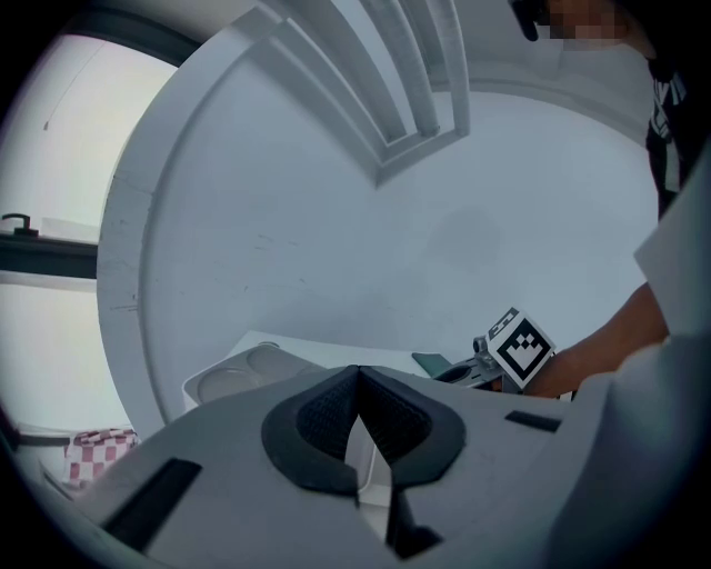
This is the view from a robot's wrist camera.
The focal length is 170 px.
The real-world distance between the point at (x=263, y=162) and the point at (x=272, y=306) is approximately 49cm.
In this photo, of the point at (x=263, y=162) and the point at (x=329, y=256), the more distant one is the point at (x=329, y=256).
Relative to the camera, the point at (x=309, y=308) sits at a depth of 75cm.
The point at (x=416, y=296) and the point at (x=272, y=306) differ in depth, and the closer of them is the point at (x=272, y=306).
